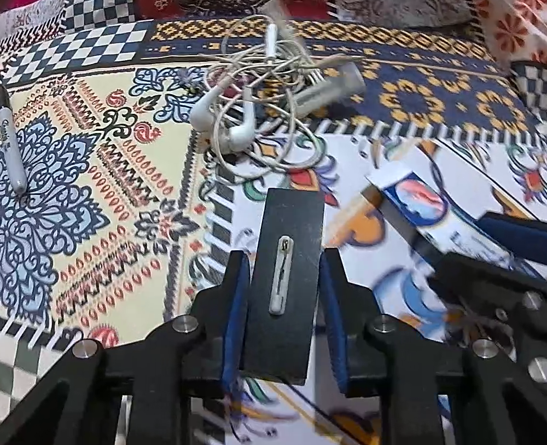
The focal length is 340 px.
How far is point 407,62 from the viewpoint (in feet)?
0.657

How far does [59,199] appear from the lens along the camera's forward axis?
0.147m

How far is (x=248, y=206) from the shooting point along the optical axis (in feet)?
0.481

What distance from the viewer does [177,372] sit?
2.69 inches

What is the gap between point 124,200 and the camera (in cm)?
14.7

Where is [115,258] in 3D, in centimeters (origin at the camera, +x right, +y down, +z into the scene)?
(-6.8, 1.7, 13.4)

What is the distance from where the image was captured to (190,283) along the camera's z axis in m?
0.130

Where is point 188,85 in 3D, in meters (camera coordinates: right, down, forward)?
(-0.051, -0.080, 0.183)

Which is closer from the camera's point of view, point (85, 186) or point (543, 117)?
point (85, 186)

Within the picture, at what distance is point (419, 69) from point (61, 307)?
0.818ft

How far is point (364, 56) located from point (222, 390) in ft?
0.691

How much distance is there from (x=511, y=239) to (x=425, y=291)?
4.4 centimetres

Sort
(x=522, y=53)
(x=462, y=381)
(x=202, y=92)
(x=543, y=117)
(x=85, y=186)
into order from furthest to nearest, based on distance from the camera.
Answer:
(x=543, y=117) → (x=522, y=53) → (x=202, y=92) → (x=85, y=186) → (x=462, y=381)

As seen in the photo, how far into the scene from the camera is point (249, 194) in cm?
15.0

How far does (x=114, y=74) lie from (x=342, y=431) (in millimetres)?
233

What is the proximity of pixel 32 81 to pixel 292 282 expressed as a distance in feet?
0.799

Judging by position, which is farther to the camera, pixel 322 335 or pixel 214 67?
pixel 214 67

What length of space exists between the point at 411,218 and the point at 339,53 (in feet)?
0.429

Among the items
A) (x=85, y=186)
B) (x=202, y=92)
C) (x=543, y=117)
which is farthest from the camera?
(x=543, y=117)

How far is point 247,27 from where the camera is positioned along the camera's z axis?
21.4cm

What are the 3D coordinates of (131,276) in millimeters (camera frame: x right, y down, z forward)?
(-59, 24, 131)

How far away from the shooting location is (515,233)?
11.5 centimetres

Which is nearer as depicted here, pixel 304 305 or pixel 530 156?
pixel 304 305
